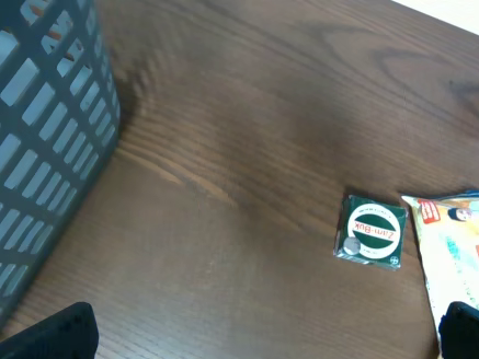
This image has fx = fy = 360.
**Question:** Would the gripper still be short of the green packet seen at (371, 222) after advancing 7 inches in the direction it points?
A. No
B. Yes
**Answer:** B

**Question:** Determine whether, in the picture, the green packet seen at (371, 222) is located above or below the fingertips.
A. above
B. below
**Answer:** A

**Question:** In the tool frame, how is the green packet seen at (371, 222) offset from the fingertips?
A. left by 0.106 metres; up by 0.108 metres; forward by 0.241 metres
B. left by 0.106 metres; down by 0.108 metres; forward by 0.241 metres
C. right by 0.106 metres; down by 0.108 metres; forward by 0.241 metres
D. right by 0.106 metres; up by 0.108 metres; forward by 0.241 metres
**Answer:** C

